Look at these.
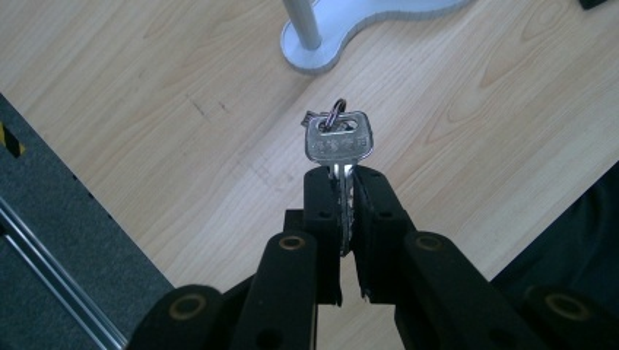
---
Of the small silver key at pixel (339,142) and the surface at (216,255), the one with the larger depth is the surface at (216,255).
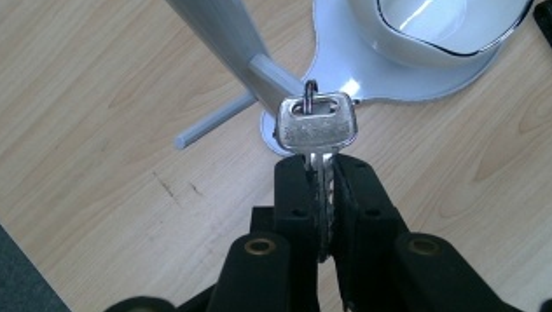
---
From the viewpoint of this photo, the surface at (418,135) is 33cm away.
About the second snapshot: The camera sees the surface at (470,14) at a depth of 31cm.
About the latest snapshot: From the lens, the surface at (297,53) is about 35cm away.
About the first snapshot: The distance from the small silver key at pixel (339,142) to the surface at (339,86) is 20cm.
